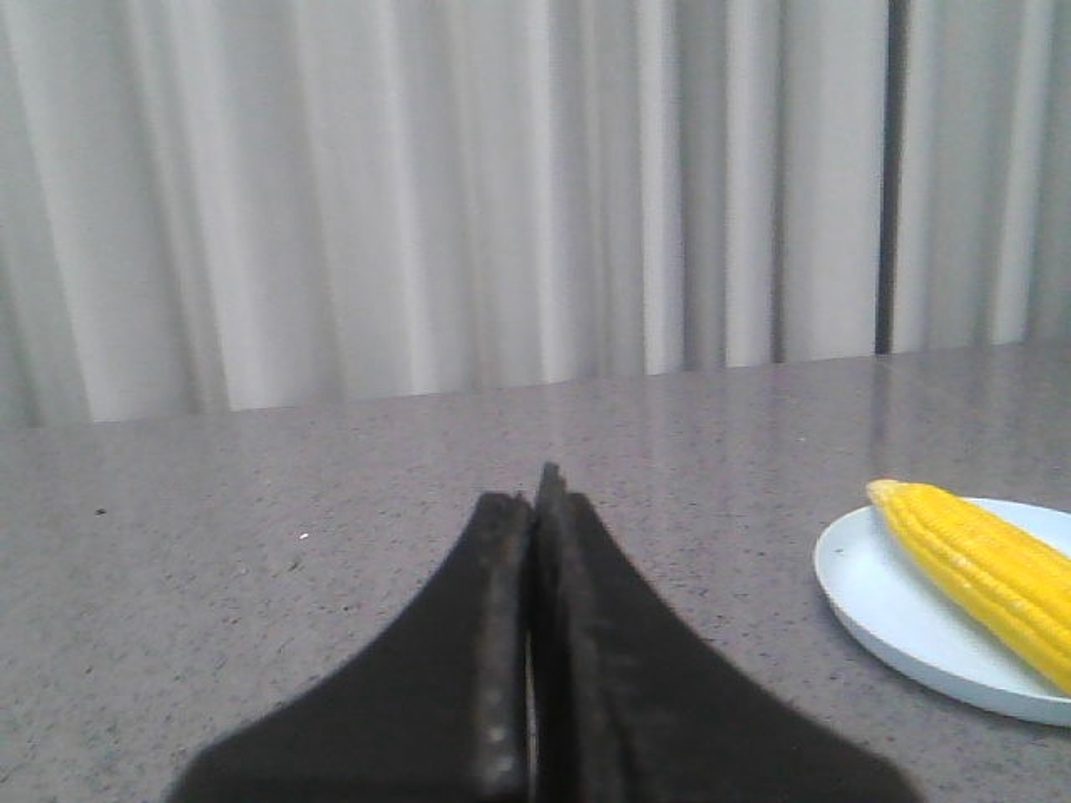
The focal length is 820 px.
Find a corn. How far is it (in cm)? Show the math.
Position in the image: (1006, 576)
Opposite edges: (957, 603), (1020, 529)
Size in the image = √((1020 - 957)² + (603 - 529)²) = 97 px
Actual size ≈ 4.8 cm
Depth = focal length × actual size / size in the image = 820 × 4.8 / 97 = 40.6 cm
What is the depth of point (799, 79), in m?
0.80
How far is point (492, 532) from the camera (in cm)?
10.5
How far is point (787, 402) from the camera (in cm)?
73.2
